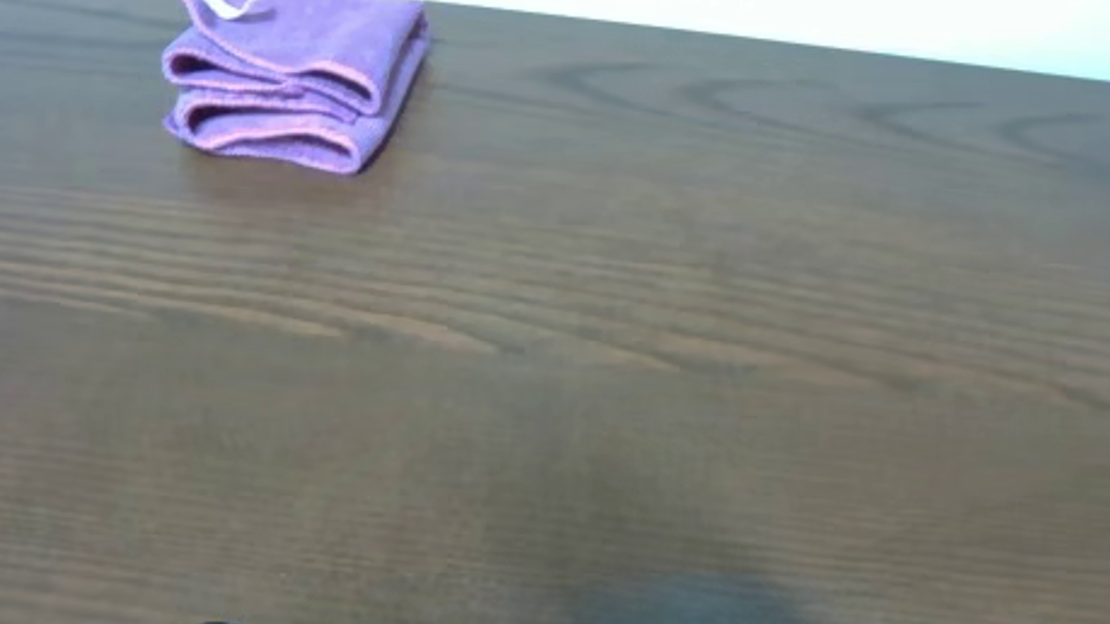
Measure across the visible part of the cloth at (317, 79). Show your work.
True size ≈ 12.0 cm
Edges: (162, 60), (407, 90)
Size in the image = sqrt((407 - 162)^2 + (90 - 60)^2) = 247 px
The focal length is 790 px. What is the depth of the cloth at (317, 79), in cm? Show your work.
Distance from the camera = focal length * true size / size in the image = 790 * 12.0 / 247 = 38.4 cm
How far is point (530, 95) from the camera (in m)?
0.475
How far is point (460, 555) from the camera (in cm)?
25.5
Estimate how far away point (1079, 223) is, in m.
0.438
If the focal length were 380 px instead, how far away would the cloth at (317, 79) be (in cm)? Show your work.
Distance from the camera = focal length * true size / size in the image = 380 * 12.0 / 247 = 18.5 cm
